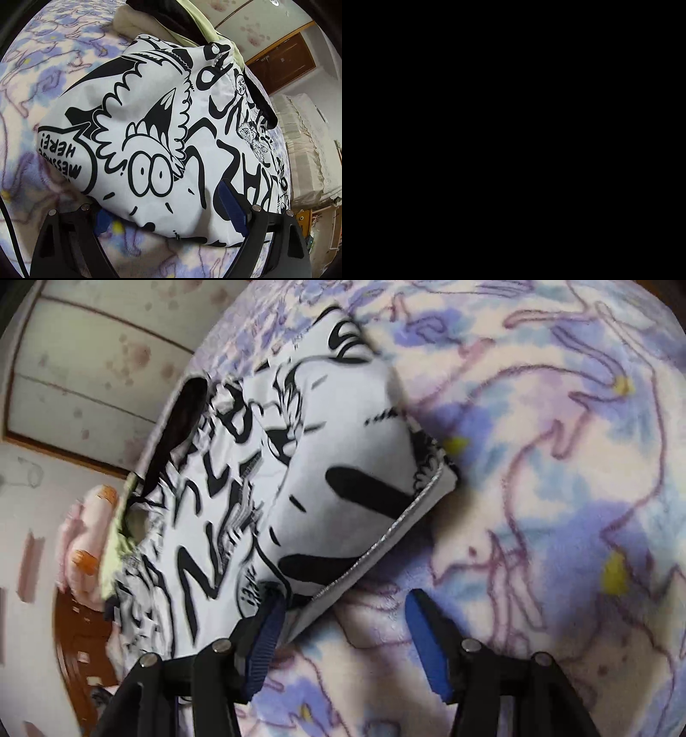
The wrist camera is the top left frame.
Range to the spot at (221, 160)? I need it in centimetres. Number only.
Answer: 16.1
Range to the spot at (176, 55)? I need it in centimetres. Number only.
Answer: 9.4
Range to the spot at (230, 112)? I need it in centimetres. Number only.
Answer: 21.1
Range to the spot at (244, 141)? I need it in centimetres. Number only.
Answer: 21.4
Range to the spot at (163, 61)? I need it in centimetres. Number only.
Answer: 9.0
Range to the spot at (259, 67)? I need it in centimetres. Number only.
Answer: 182.9
